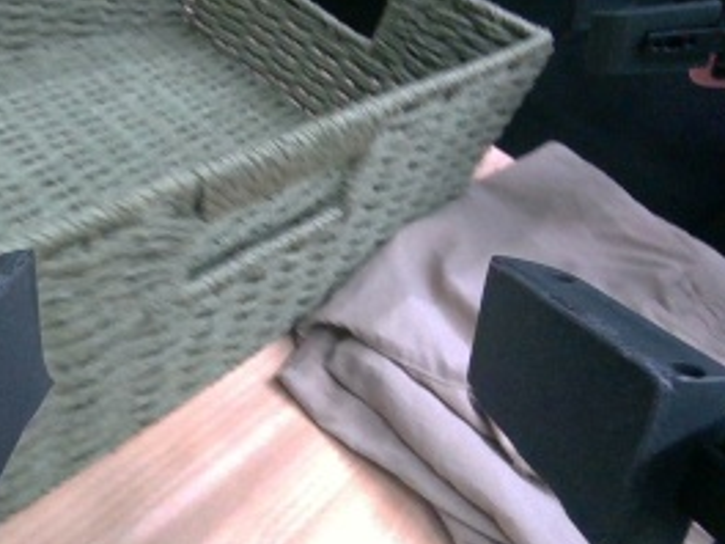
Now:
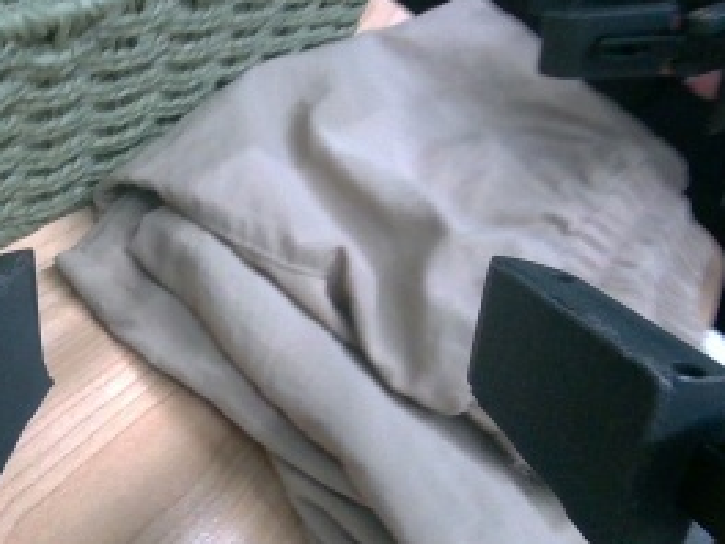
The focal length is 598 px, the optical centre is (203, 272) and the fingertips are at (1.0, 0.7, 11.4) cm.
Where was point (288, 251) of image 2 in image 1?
[442, 370]
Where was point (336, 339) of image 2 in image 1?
[478, 433]
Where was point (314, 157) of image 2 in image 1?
[450, 298]
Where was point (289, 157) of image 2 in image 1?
[433, 299]
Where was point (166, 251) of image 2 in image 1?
[356, 370]
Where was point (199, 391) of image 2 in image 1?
[385, 467]
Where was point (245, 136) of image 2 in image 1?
[403, 287]
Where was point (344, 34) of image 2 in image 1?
[460, 192]
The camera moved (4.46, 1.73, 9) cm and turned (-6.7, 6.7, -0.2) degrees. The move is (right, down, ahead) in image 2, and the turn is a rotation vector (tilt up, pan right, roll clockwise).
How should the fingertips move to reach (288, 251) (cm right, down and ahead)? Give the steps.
Match in image 1: (442, 370)
Lens distortion: small
Without the rotation = (442, 370) rotated by (6.7, -6.7, 0.2) degrees = (362, 297)
Parallax in x = 362 − 288 = 74 px
Pixels from centre = 362 − 203 = 159 px
Depth = (focal length × move right − pixels from centre × move ahead) ÷ parallax = (598 × 4.46 − 159 × 9) ÷ 74 = (2667.08 − 1431) ÷ 74 = 1236.08 ÷ 74 = 16.7 cm
Right of the camera = (x − centre x) × depth ÷ focal length = (288 − 203) × 16.7 ÷ 598 = 2.4 cm
Down from the camera = (y − centre y) × depth ÷ focal length = (251 − 272) × 16.7 ÷ 598 = -0.6 cm
Offset = (right, down, depth) − fingertips = (2.4, -0.6, 16.7) − (1.0, 0.7, 11.4) = (1.4, -1.3, 5.3) cm
Between the fingers? no
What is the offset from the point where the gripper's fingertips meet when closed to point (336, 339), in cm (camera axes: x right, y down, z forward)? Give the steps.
Match in image 1: (478, 433)
Lens distortion: small
Without the rotation = (478, 433) rotated by (6.7, -6.7, 0.2) degrees = (392, 355)
Parallax in x = 392 − 336 = 56 px
Pixels from centre = 392 − 203 = 189 px
Depth = (focal length × move right − pixels from centre × move ahead) ÷ parallax = (598 × 4.46 − 189 × 9) ÷ 56 = (2667.08 − 1701) ÷ 56 = 966.08 ÷ 56 = 17.3 cm
Right of the camera = (x − centre x) × depth ÷ focal length = (336 − 203) × 17.3 ÷ 598 = 3.8 cm
Down from the camera = (y − centre y) × depth ÷ focal length = (339 − 272) × 17.3 ÷ 598 = 1.9 cm
Offset = (right, down, depth) − fingertips = (3.8, 1.9, 17.3) − (1.0, 0.7, 11.4) = (2.8, 1.2, 5.9) cm
Between the fingers? no
